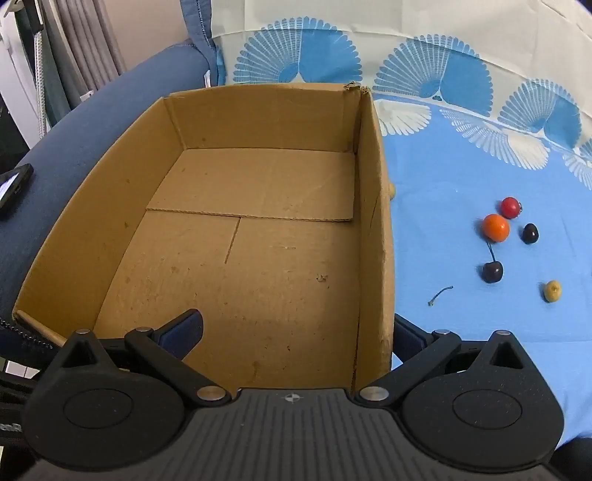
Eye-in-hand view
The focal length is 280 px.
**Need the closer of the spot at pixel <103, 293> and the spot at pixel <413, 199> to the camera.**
spot at pixel <103, 293>

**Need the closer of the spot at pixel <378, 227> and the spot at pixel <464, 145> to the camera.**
spot at pixel <378, 227>

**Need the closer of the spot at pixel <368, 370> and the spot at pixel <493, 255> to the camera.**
spot at pixel <368, 370>

